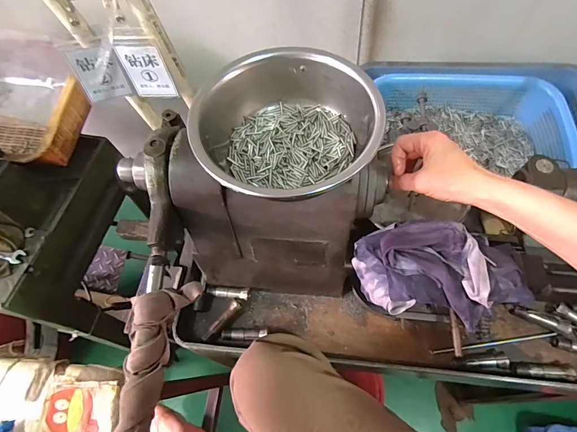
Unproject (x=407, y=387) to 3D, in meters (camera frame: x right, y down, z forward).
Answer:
(0.352, 0.506, 1.046)

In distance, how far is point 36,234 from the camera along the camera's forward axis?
0.668 metres

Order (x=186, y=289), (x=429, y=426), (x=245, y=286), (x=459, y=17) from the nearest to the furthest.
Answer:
(x=186, y=289) → (x=245, y=286) → (x=459, y=17) → (x=429, y=426)

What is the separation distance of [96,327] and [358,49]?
2.842ft

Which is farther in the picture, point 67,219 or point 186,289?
point 67,219

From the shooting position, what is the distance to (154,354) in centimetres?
36.4

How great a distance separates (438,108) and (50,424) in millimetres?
838

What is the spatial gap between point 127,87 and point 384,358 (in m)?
0.568

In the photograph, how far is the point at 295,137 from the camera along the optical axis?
1.268ft

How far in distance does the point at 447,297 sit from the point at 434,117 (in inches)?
17.09

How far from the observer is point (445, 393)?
107.1cm

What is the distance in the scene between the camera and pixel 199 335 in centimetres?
60.1

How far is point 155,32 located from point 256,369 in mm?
443

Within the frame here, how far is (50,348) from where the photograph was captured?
1.200m

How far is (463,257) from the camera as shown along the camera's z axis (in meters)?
0.352

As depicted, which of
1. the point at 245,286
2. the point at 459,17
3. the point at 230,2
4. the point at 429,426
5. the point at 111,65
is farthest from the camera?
the point at 429,426

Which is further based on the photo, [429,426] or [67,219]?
[429,426]

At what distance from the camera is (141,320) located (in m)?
0.369

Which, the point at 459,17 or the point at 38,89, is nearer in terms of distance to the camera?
the point at 459,17

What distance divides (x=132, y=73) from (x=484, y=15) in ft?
2.060

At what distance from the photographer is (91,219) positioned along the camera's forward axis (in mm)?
752

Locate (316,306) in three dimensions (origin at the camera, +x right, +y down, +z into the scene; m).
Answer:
(0.047, 0.151, 0.595)

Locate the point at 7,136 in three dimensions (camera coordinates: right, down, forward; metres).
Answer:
(-0.603, -0.170, 0.791)
